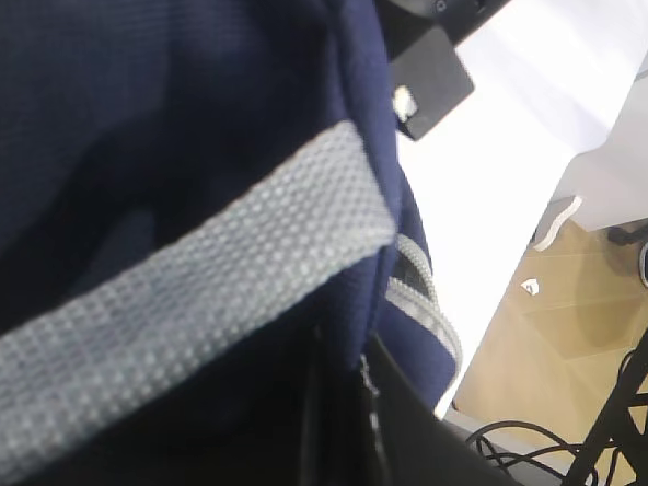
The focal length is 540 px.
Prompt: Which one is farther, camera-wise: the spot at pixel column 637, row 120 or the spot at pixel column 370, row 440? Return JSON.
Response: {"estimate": "spot at pixel column 637, row 120"}

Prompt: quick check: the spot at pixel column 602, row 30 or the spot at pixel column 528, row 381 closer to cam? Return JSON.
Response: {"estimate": "spot at pixel column 602, row 30"}

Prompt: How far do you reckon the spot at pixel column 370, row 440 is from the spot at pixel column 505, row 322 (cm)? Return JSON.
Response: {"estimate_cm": 148}

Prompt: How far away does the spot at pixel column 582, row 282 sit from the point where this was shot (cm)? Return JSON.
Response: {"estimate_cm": 164}

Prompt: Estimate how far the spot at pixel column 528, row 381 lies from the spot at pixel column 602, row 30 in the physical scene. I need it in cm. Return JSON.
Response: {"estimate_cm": 114}

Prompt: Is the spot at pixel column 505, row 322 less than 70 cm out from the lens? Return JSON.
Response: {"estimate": false}

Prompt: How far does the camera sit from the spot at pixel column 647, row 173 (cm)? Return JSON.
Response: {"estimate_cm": 131}

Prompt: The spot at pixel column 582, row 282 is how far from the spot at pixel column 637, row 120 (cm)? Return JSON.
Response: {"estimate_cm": 61}

